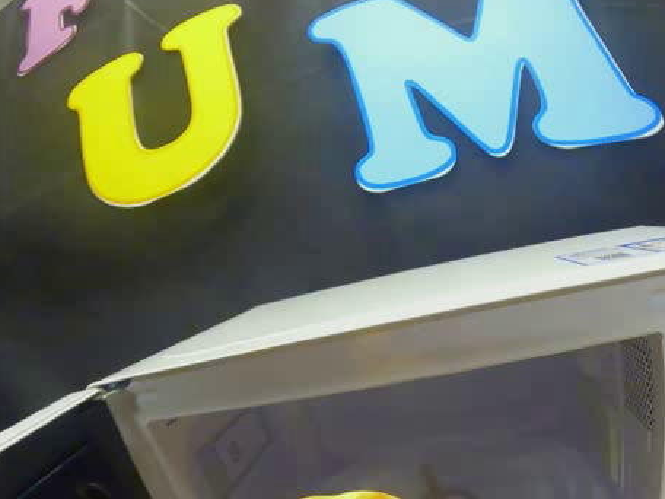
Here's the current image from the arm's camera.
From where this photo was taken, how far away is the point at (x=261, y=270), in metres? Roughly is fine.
0.56
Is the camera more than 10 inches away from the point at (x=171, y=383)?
no
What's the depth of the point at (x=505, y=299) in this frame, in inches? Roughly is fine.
6
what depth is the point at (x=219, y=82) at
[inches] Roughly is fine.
23
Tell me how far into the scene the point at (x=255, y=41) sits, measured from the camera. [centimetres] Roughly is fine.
58
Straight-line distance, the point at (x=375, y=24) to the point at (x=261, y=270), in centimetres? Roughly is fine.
37
